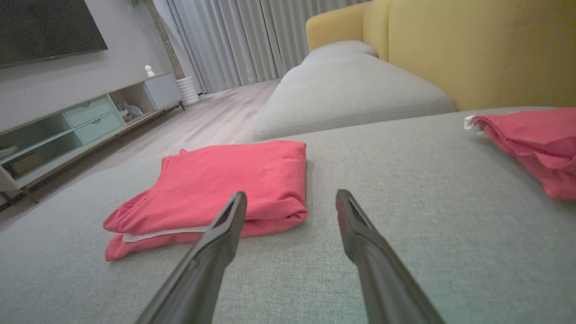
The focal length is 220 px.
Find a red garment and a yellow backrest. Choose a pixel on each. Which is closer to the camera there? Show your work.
Red garment: pixel (258, 169), depth ≈ 23.2 cm
Yellow backrest: pixel (488, 47), depth ≈ 43.6 cm
Depths: 23.2 < 43.6
Closer: red garment
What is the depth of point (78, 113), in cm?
170.8
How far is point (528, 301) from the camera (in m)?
0.12
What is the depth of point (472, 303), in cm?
13.1
